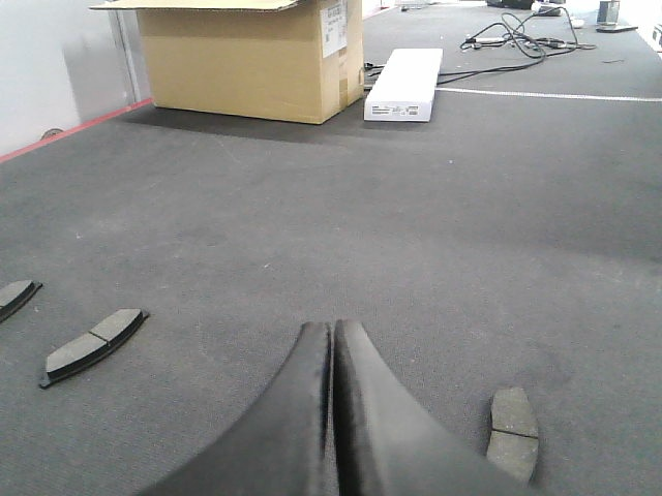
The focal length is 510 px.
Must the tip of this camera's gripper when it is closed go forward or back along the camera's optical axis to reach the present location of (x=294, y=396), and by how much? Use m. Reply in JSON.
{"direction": "back", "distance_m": 0.035}

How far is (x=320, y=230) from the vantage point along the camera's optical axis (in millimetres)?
677

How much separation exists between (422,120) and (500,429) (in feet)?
2.572

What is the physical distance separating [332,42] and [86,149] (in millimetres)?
532

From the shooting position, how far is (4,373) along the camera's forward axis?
0.471 metres

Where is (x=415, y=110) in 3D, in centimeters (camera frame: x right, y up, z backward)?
(17.0, 25.4, -105.7)

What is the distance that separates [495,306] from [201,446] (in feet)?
1.018

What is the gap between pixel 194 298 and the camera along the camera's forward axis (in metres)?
0.558

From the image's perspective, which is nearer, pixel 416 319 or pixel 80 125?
pixel 416 319

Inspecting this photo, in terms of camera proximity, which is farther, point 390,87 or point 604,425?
point 390,87

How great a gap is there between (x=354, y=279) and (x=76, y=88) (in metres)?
0.918

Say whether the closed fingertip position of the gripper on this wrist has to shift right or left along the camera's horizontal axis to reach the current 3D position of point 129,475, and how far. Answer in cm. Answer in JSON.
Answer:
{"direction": "left", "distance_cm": 14.7}

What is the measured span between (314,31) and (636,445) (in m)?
0.853

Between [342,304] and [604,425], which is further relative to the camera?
[342,304]

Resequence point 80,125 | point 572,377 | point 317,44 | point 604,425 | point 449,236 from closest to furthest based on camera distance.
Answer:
1. point 604,425
2. point 572,377
3. point 449,236
4. point 317,44
5. point 80,125

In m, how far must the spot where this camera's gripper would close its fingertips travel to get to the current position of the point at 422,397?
0.331

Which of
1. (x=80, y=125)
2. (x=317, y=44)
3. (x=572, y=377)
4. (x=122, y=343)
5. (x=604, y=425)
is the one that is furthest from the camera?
(x=80, y=125)

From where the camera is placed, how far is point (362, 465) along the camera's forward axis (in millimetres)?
76

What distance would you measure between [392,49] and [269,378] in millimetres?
1645

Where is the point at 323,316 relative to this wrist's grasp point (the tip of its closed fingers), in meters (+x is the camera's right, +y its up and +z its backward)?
(-0.009, -0.056, -0.401)

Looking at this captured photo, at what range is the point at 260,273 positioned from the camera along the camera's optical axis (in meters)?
0.595

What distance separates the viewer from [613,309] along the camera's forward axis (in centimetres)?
51.4

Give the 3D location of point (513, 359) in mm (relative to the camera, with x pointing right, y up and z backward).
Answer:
(161, -113, -459)

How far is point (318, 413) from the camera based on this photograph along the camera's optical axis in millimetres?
81

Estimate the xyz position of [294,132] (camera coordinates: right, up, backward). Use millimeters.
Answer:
(-78, 204, -1042)

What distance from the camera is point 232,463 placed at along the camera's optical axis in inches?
2.56

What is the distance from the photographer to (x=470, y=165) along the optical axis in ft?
2.807
